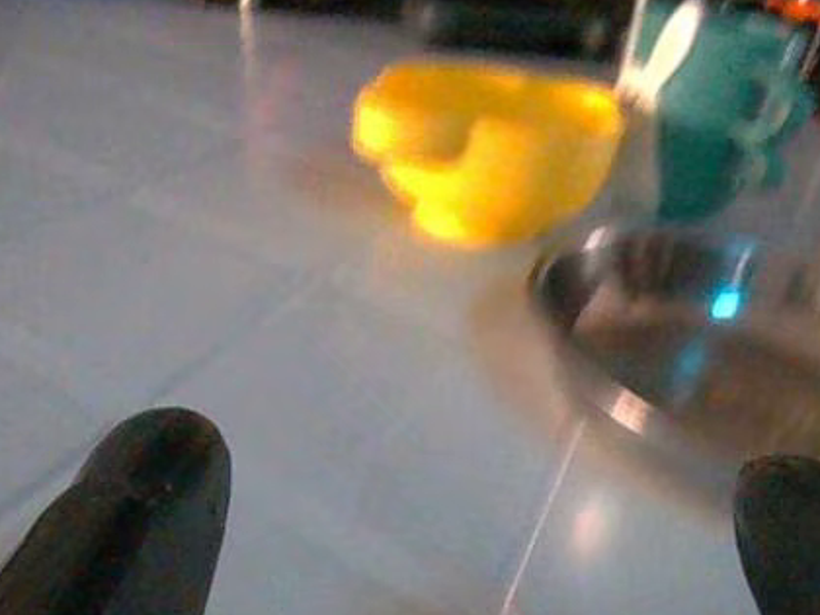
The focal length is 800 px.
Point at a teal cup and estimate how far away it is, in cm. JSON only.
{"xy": [733, 102], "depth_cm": 35.3}
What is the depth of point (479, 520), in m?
0.198
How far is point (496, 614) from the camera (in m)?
0.173
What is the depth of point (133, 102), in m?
0.444
